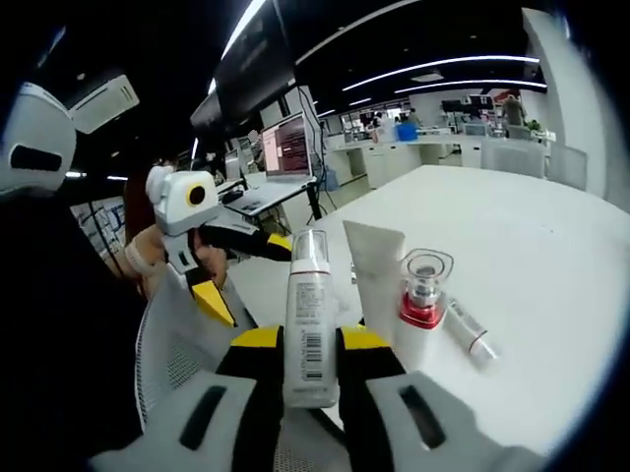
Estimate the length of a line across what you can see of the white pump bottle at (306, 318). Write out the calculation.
Actual size ≈ 2.7 cm
Endpoints: (286, 318), (335, 318)
Size in the image = 335 − 286 = 49 px
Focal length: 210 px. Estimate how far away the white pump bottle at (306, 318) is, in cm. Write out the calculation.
Depth = focal length × actual size ÷ size in the image = 210 × 2.7 ÷ 49 = 11.6 cm
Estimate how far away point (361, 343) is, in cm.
8.7
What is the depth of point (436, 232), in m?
0.435
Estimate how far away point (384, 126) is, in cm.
249.4
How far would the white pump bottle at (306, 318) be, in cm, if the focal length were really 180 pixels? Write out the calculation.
Depth = focal length × actual size ÷ size in the image = 180 × 2.7 ÷ 49 = 9.9 cm
